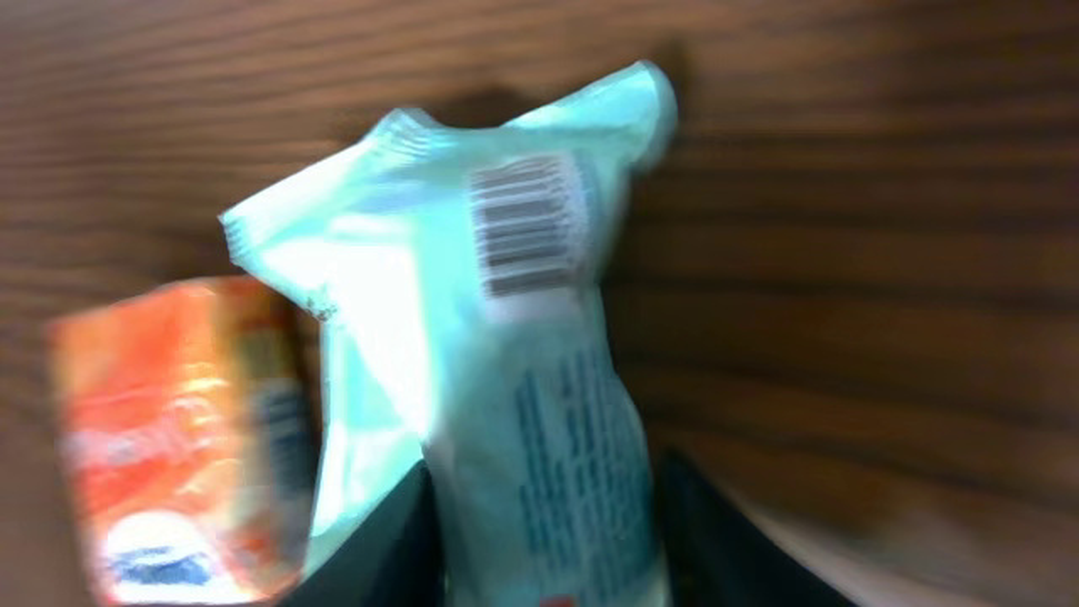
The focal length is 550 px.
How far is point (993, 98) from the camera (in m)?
0.08
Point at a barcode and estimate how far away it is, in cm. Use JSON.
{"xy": [526, 204], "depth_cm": 7.9}
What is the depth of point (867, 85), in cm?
8.9
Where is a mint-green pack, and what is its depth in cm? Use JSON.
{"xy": [432, 236], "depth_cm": 7.9}
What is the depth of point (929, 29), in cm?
8.6
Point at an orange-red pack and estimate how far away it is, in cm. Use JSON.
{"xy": [186, 447], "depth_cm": 11.3}
